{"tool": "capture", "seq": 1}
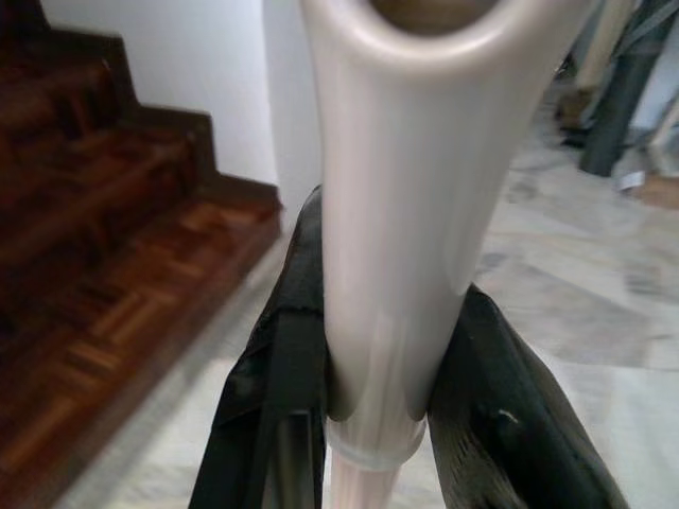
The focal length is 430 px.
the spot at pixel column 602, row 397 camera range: 94.0 centimetres
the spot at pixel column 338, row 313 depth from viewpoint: 6.4 centimetres
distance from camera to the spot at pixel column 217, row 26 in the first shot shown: 93.2 centimetres
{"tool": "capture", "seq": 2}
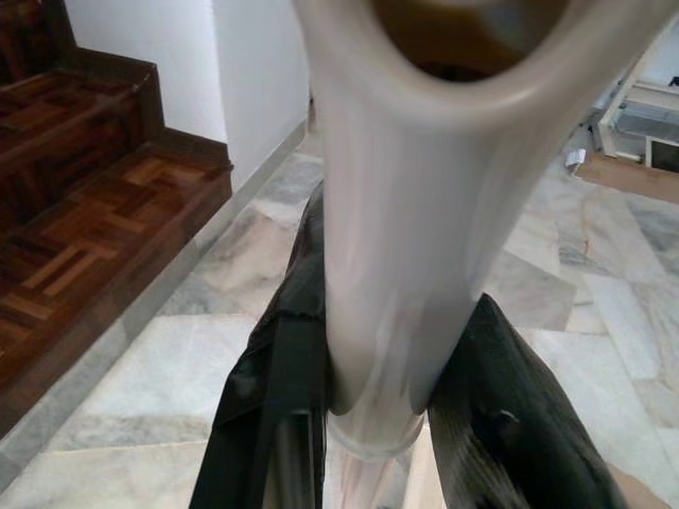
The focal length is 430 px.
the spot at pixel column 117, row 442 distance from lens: 80.7 centimetres
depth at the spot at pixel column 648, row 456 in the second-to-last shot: 84.4 centimetres
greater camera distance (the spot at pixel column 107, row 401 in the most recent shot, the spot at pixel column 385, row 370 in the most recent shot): The spot at pixel column 107, row 401 in the most recent shot
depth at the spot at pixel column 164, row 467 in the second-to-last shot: 82.2 centimetres
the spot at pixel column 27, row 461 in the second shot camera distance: 76.3 centimetres
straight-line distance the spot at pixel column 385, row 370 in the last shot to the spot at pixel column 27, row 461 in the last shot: 96.7 centimetres
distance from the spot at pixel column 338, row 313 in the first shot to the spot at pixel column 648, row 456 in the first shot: 105.8 centimetres
